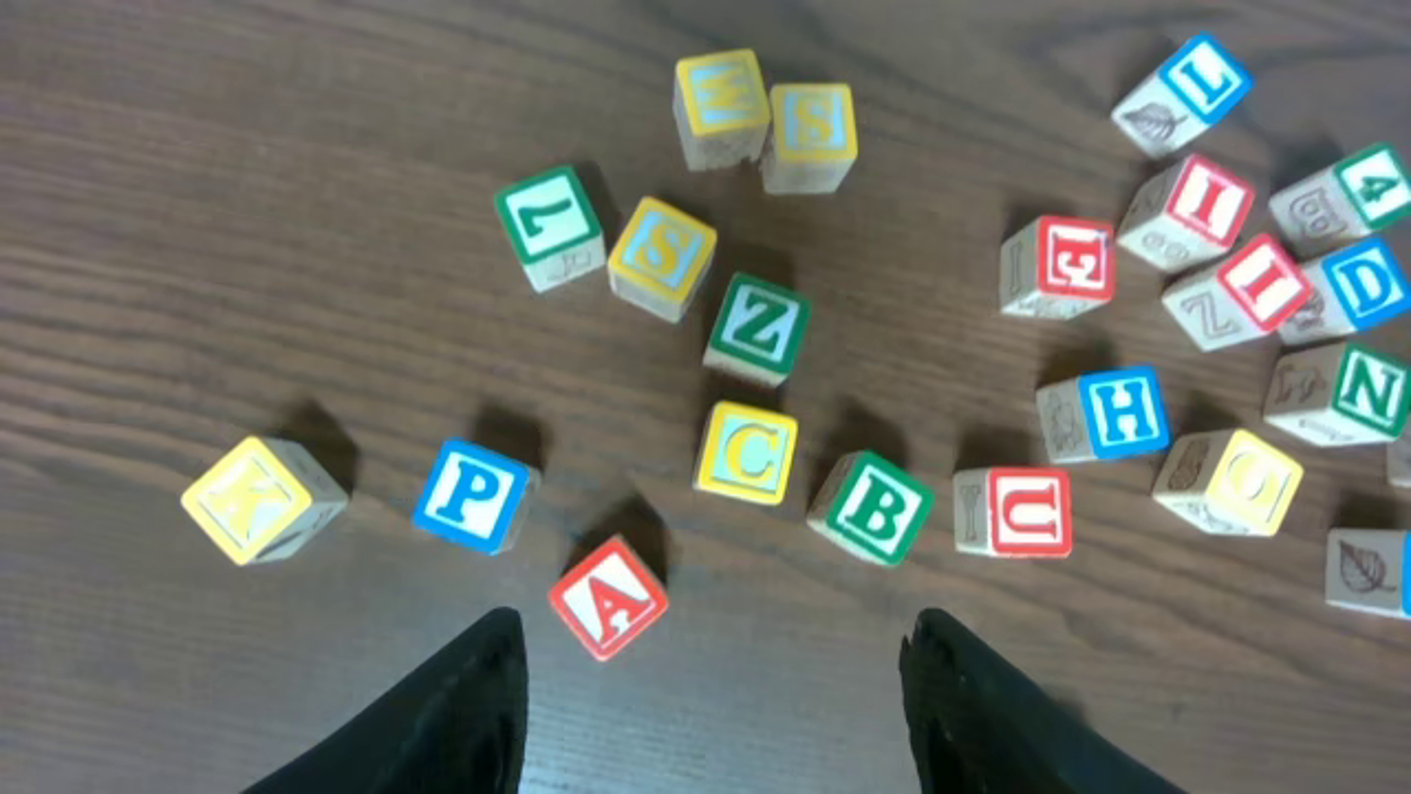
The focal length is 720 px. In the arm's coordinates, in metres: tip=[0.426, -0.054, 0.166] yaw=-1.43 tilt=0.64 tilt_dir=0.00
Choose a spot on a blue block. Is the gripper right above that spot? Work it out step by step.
Blue block: at (1125, 409)
Where the gripper would land: (659, 574)
Error right in the image ≈ 0.166 m
Error up in the image ≈ 0.058 m
Image right, in the arm's axes = (cos(yaw), sin(yaw)) = (cos(-1.43), sin(-1.43)) = (0.140, -0.990)
Image up, in the arm's axes = (-sin(yaw), cos(yaw)) = (0.990, 0.140)
Move = error right × image right + error up × image up = 0.166 × (0.140, -0.990) + 0.058 × (0.990, 0.140) = (0.081, -0.156) m
Goal = tip + move = (0.426, -0.054) + (0.081, -0.156) = (0.507, -0.210) m
Length of the move = √(0.081² + (-0.156)²) = 0.176 m
Lined up (within 0.02 m)? 0.176 ≥ 0.02, so no
